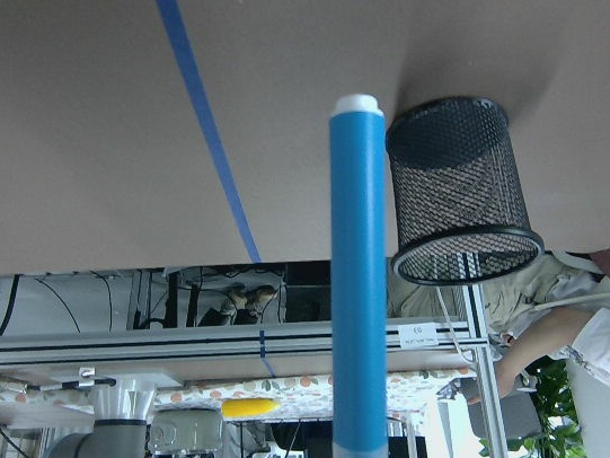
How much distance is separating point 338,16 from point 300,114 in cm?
8.2

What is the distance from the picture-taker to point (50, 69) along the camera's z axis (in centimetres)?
30.1

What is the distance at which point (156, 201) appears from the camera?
0.439m

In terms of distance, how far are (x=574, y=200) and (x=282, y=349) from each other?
0.565 meters

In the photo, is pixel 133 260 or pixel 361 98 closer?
pixel 361 98

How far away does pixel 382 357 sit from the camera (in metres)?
0.112

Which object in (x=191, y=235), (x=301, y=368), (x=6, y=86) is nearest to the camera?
(x=6, y=86)

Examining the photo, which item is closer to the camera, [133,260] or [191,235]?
[191,235]

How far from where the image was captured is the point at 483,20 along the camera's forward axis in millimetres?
281

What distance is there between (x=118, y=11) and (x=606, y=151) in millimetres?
365

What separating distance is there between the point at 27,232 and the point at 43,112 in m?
0.197

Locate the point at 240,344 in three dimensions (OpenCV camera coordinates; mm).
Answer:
(-112, 202, 910)

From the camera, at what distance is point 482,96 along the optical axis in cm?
33.2

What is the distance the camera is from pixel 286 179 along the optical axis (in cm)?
41.4

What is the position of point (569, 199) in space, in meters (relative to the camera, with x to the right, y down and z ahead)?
(0.247, -0.028, 0.481)

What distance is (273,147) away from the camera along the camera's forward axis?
1.230ft

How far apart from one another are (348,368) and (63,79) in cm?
27.6

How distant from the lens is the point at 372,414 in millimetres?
110

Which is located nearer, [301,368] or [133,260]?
[133,260]

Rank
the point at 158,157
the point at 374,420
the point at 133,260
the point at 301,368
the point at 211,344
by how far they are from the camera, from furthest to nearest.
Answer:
the point at 301,368 > the point at 211,344 > the point at 133,260 > the point at 158,157 > the point at 374,420

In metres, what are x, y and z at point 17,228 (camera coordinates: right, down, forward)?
(-0.263, 0.000, 0.481)

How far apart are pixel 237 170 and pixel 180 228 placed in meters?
0.117

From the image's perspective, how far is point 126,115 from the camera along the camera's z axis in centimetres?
34.1
